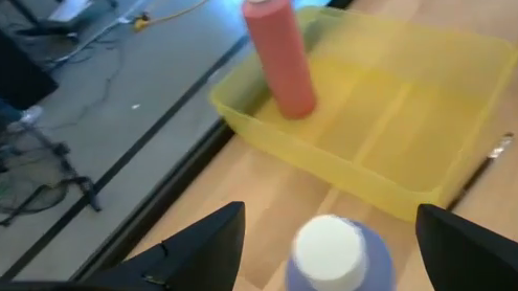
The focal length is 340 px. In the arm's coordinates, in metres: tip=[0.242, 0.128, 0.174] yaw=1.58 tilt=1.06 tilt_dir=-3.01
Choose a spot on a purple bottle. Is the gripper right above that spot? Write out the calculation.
Purple bottle: at (340, 271)
Going straight down, the gripper lands at: (339, 250)
Gap right in the picture: about 0.000 m
Gap up in the picture: about -0.008 m
Picture right, in the arm's axes = (cos(yaw), sin(yaw)) = (cos(1.58), sin(1.58)) = (-0.009, 1.000)
Picture up, in the arm's axes = (-sin(yaw), cos(yaw)) = (-1.000, -0.009)
Move = gap right * picture right + gap up * picture up = 0.000 * (-0.009, 1.000) + (-0.008) * (-1.000, -0.009) = (0.008, 0.000) m
New position = tip + move = (0.242, 0.128) + (0.008, 0.000) = (0.250, 0.128) m
Length of the move = sqrt(0.008^2 + 0.000^2) = 0.008 m
Lined up (within 0.02 m)? 0.008 < 0.02, so yes
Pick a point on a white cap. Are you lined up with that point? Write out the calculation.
White cap: at (329, 244)
Going straight down, the gripper lands at: (339, 250)
Gap right in the picture: about -0.004 m
Gap up in the picture: about 0.003 m
Picture right, in the arm's axes = (cos(yaw), sin(yaw)) = (cos(1.58), sin(1.58)) = (-0.009, 1.000)
Picture up, in the arm's axes = (-sin(yaw), cos(yaw)) = (-1.000, -0.009)
Move = gap right * picture right + gap up * picture up = -0.004 * (-0.009, 1.000) + 0.003 * (-1.000, -0.009) = (-0.003, -0.004) m
New position = tip + move = (0.242, 0.128) + (-0.003, -0.004) = (0.239, 0.124) m
Length of the move = sqrt((-0.003)^2 + (-0.004)^2) = 0.005 m
Lined up (within 0.02 m)? 0.005 < 0.02, so yes
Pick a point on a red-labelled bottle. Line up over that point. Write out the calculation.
Red-labelled bottle: at (268, 13)
Going straight down, the gripper lands at: (339, 250)
Gap right in the picture: about -0.047 m
Gap up in the picture: about 0.235 m
Picture right, in the arm's axes = (cos(yaw), sin(yaw)) = (cos(1.58), sin(1.58)) = (-0.009, 1.000)
Picture up, in the arm's axes = (-sin(yaw), cos(yaw)) = (-1.000, -0.009)
Move = gap right * picture right + gap up * picture up = -0.047 * (-0.009, 1.000) + 0.235 * (-1.000, -0.009) = (-0.235, -0.049) m
New position = tip + move = (0.242, 0.128) + (-0.235, -0.049) = (0.007, 0.079) m
Length of the move = sqrt((-0.235)^2 + (-0.049)^2) = 0.240 m
Lined up to begin with (within 0.02 m)? 0.240 >= 0.02, so no
